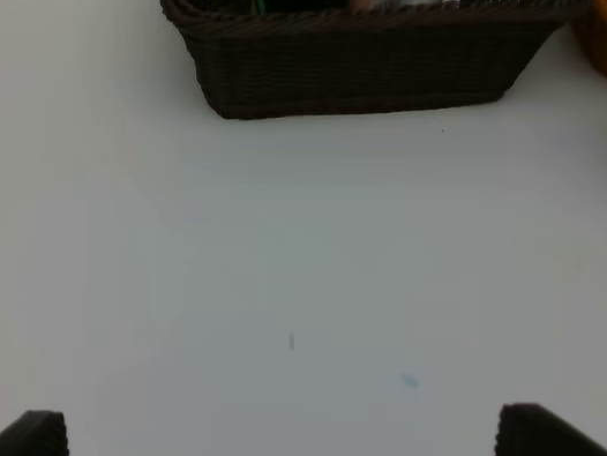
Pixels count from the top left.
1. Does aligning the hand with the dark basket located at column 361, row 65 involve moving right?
yes
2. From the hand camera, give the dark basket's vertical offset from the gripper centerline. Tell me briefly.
Moving 9mm up aligns it.
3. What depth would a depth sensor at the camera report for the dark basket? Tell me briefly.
Roughly 490mm.
